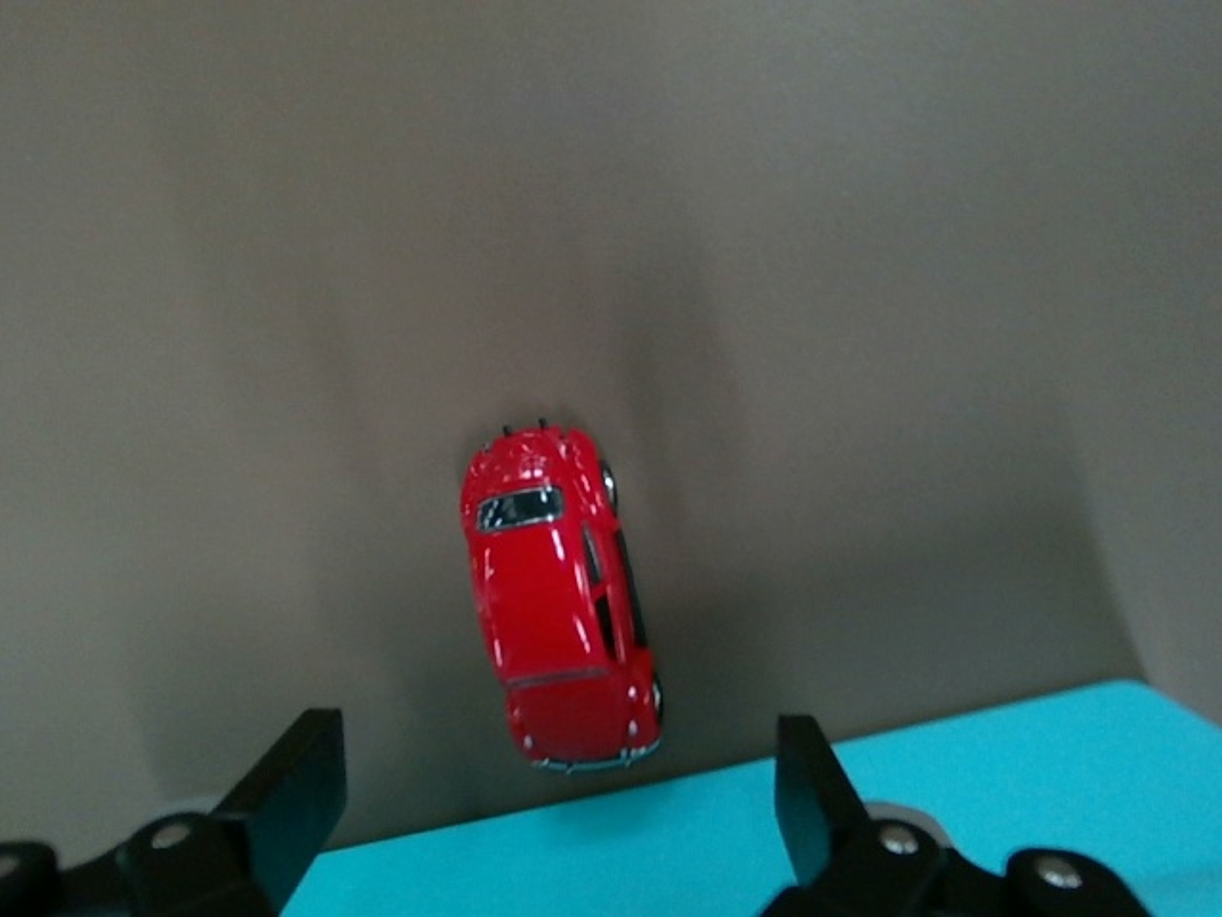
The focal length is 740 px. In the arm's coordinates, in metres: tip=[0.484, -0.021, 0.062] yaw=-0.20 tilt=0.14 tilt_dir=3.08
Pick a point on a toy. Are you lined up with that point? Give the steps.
Toy: at (558, 606)
Where the gripper would land: (592, 667)
Error right in the picture ≈ -0.009 m
Error up in the picture ≈ 0.018 m
Picture right, in the arm's axes = (cos(yaw), sin(yaw)) = (cos(-0.20), sin(-0.20)) = (0.980, -0.199)
Picture up, in the arm's axes = (-sin(yaw), cos(yaw)) = (0.199, 0.980)
Move = error right · picture right + error up · picture up = -0.009 · (0.980, -0.199) + 0.018 · (0.199, 0.980) = (-0.005, 0.019) m
Goal = tip + move = (0.484, -0.021) + (-0.005, 0.019) = (0.479, -0.002) m
Length of the move = √((-0.005)² + 0.019²) = 0.01965 m
Lined up (within 0.02 m)? 0.01965 < 0.02, so yes
